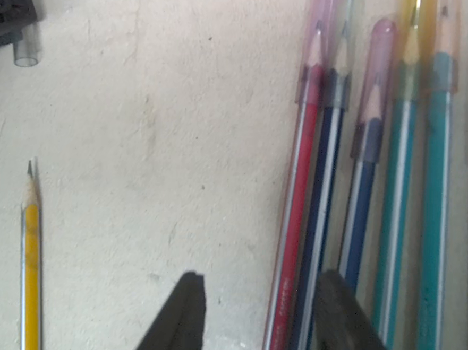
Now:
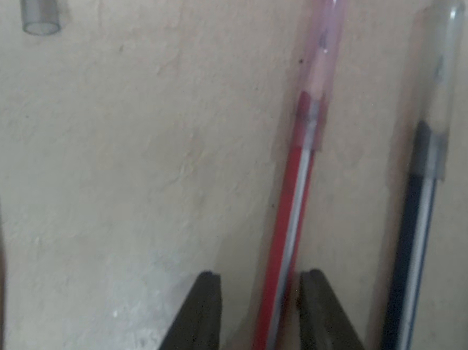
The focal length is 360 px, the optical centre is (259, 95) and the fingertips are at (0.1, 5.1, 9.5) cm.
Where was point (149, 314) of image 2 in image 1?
[125, 220]
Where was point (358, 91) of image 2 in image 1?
[248, 52]
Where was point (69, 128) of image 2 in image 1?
[74, 108]
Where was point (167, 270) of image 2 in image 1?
[134, 190]
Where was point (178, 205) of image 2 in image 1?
[139, 146]
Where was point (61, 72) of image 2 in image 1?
[69, 74]
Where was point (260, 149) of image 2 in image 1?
[187, 101]
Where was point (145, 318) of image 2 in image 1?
[122, 223]
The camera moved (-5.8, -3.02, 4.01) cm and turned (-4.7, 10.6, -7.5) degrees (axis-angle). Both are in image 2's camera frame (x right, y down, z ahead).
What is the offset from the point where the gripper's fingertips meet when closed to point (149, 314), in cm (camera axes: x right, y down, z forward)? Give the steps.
In image 1: (125, 220)
Lens distortion: small
Without the rotation = (125, 220) rotated by (4.7, -10.6, 7.5) degrees = (32, 174)
Disparity in y = 174 - 314 = -140 px
Pixels from centre = 174 - 95 = 79 px
Depth = (focal length · move down - pixels from centre · move ahead) / disparity = (360 · (-3.02) - 79 · 4.01) / (-140) = (-1087.2 - 316.79) / (-140) = -1403.99 / (-140) = 10.0 cm
Right of the camera ≈ -3.1 cm
Down from the camera ≈ 5.7 cm
Offset = (right, down, depth) - fingertips = (-3.1, 5.7, 10.0) - (0.1, 5.1, 9.5) = (-3.2, 0.6, 0.5) cm
If I closed now, would that point be between the fingertips? maybe
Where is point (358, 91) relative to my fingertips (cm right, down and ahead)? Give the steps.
In image 1: (248, 52)
Lens distortion: small
Without the rotation = (248, 52) rotated by (4.7, -10.6, 7.5) degrees = (188, 15)
Disparity in x = 188 - 358 = -170 px
Pixels from centre = 188 - 259 = -71 px
Depth = (focal length · move right - pixels from centre · move ahead) / disparity = (360 · (-5.8) - (-71) · 4.01) / (-170) = (-2088 - (-284.71)) / (-170) = -1803.29 / (-170) = 10.6 cm
Right of the camera = (x - centre x) · depth / focal length = (358 - 259) · 10.6 / 360 = 2.9 cm
Down from the camera = (y - centre y) · depth / focal length = (91 - 95) · 10.6 / 360 = -0.1 cm
Offset = (right, down, depth) - fingertips = (2.9, -0.1, 10.6) - (0.1, 5.1, 9.5) = (2.8, -5.2, 1.1) cm
If I closed now, would that point be between the fingertips? no
